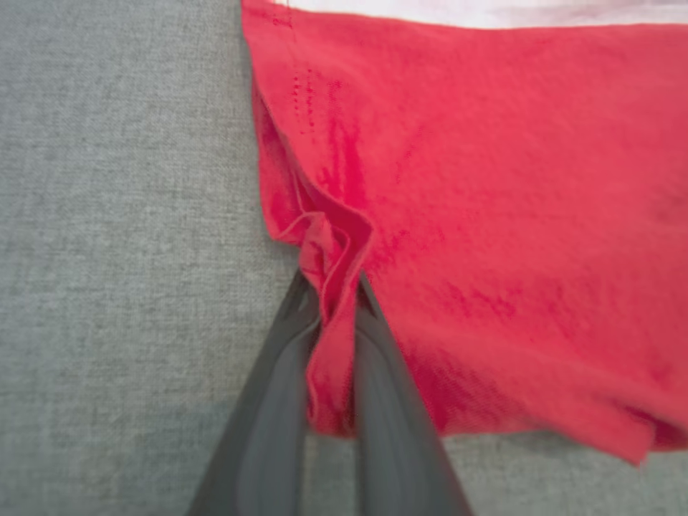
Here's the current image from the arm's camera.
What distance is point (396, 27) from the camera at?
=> Approximately 12.6 centimeters.
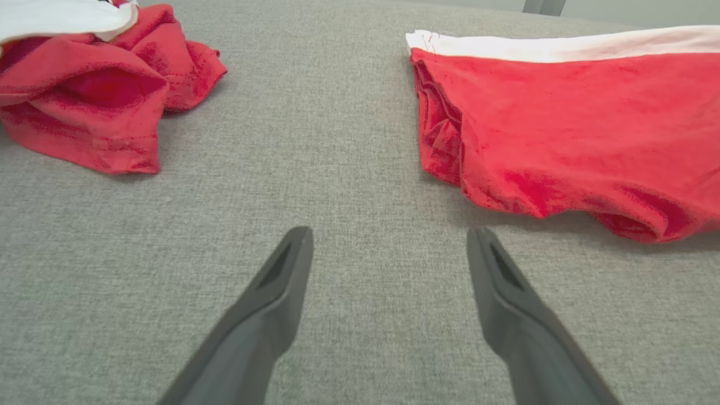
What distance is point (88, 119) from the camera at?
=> Approximately 17.7 centimeters.
